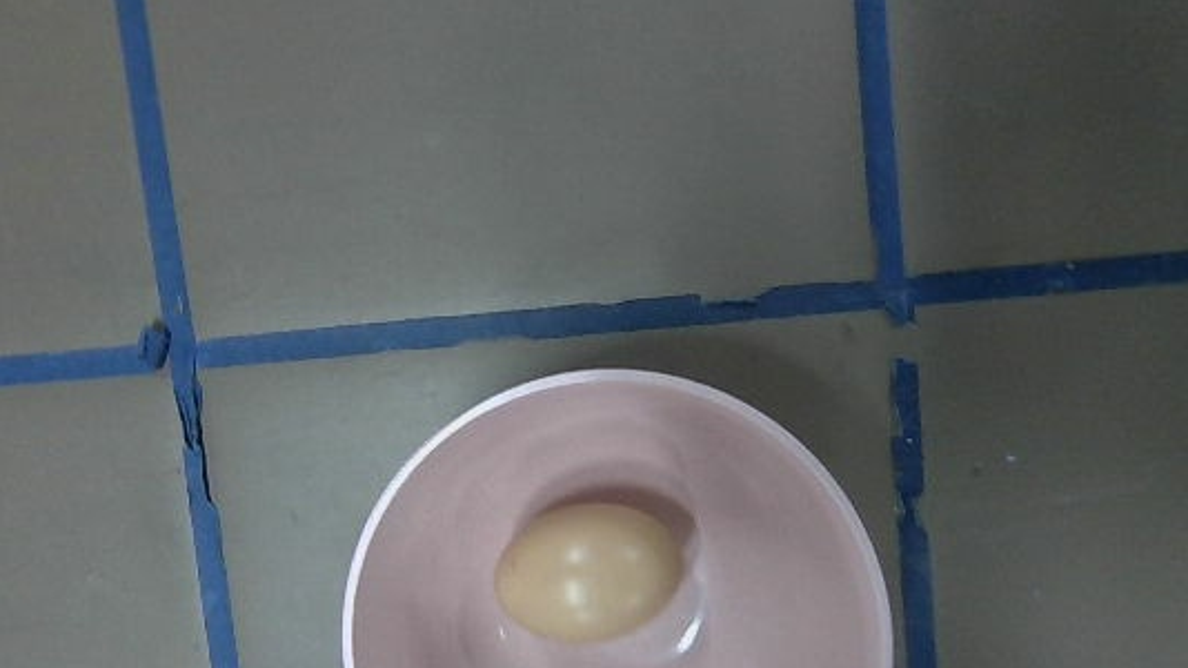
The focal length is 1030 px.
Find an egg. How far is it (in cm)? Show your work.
Pixel: (586, 573)
Endpoints: (497, 568), (686, 568)
Size in pixels = 686 - 497 = 189 px
Actual size: about 5.8 cm
Depth = focal length * actual size / size in pixels = 1030 * 5.8 / 189 = 31.6 cm
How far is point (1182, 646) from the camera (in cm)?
33.8
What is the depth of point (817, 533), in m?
0.297
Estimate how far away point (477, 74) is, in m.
0.334
